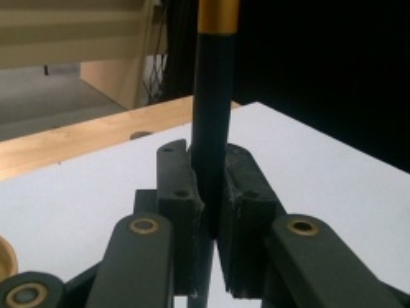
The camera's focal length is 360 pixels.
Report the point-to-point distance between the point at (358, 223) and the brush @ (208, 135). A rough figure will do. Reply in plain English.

distance from the point at (358, 223) to the brush @ (208, 135) is roughly 37 cm

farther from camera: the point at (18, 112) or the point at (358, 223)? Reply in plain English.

Of the point at (18, 112) and the point at (358, 223), the one sitting further away is the point at (18, 112).

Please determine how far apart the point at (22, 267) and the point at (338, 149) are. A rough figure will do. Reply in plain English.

As the crow flies, the point at (22, 267) to the point at (338, 149) is 47 cm.

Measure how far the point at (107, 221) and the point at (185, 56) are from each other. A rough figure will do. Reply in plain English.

The distance of the point at (107, 221) from the point at (185, 56) is about 129 cm.

